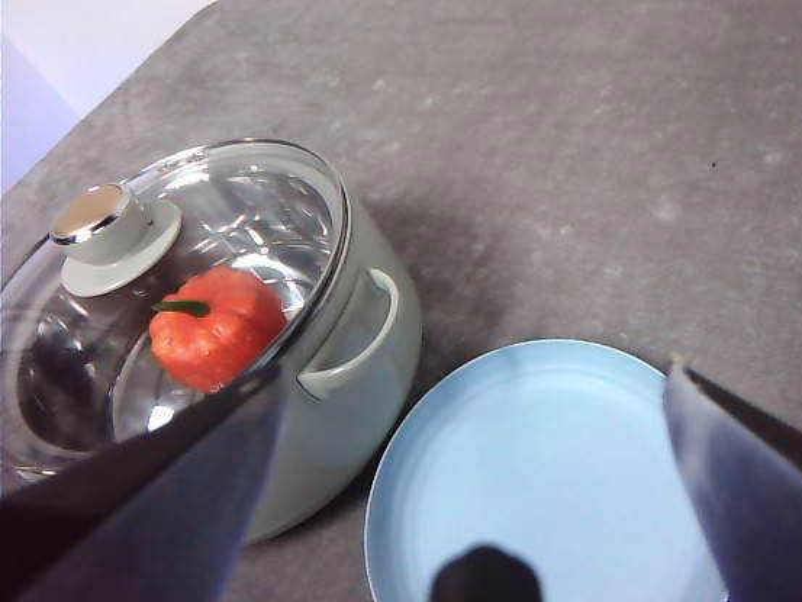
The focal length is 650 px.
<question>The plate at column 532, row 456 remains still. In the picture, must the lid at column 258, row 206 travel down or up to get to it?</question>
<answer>down</answer>
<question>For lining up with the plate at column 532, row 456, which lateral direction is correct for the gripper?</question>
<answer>right</answer>
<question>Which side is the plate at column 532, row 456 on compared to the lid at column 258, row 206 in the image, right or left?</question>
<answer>right</answer>
